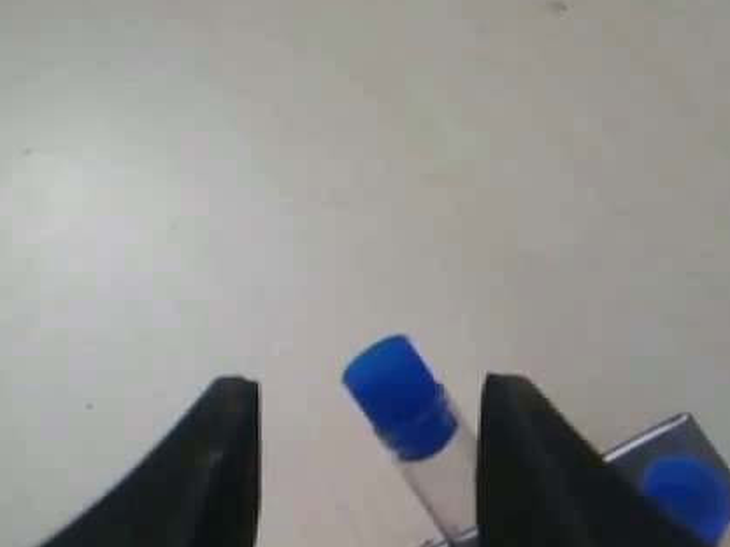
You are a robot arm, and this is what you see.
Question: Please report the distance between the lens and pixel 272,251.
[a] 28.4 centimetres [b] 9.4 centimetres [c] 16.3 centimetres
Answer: [a]

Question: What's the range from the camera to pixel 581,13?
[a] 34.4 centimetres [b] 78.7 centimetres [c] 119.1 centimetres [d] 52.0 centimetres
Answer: [a]

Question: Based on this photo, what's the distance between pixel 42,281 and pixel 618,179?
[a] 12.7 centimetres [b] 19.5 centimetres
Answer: [b]

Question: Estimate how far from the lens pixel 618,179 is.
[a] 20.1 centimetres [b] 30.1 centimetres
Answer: [b]

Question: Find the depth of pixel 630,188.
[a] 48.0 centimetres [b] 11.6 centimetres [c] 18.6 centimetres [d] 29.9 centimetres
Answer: [d]

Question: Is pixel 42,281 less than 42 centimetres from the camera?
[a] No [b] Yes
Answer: [b]

